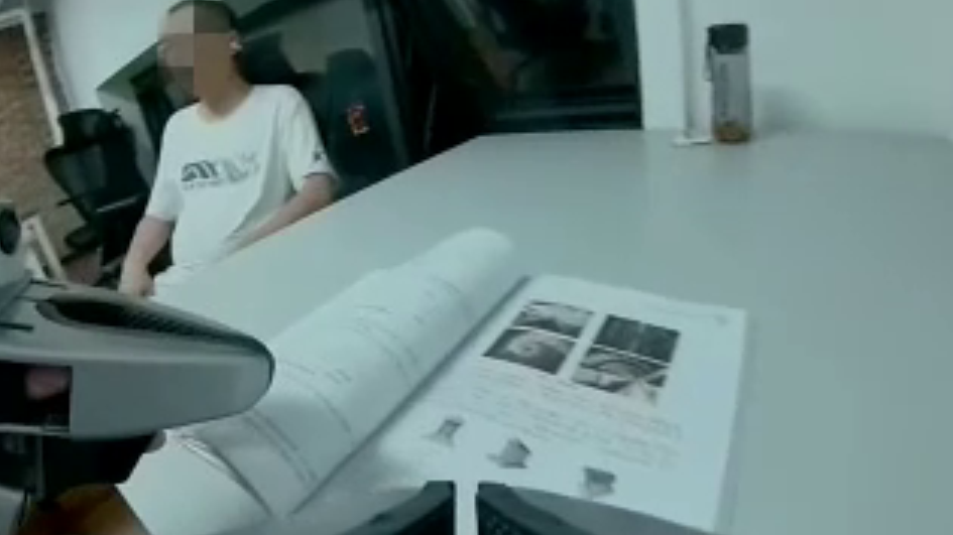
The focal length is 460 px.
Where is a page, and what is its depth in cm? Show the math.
Position in the image: (591, 391)
Opposite edges: (436, 375), (733, 418)
Apparent size = √((733 − 436)² + (418 − 375)²) = 300 px
Real size ≈ 17.0 cm
Depth = focal length × real size ÷ apparent size = 460 × 17.0 ÷ 300 = 26.1 cm
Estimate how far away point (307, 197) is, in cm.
107.0
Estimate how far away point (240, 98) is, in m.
1.115
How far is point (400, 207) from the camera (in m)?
0.679
